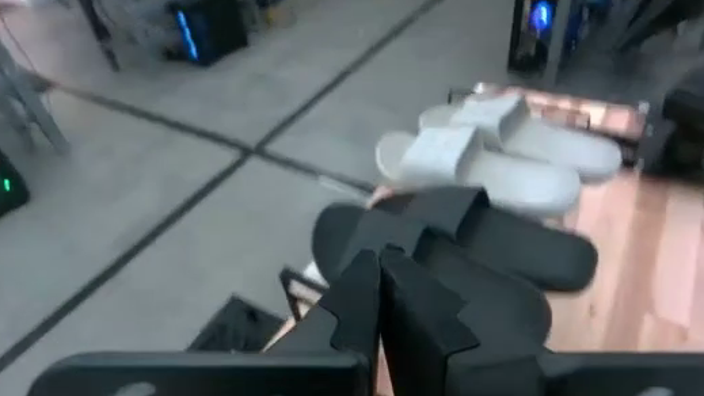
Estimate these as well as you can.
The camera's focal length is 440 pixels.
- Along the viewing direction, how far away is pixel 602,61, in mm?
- 2370mm
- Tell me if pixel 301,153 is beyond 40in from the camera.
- Yes
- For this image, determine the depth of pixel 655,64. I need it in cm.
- 230.1cm
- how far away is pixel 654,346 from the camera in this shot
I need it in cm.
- 54.3cm
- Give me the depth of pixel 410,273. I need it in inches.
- 3.5in
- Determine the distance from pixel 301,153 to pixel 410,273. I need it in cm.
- 231.9cm
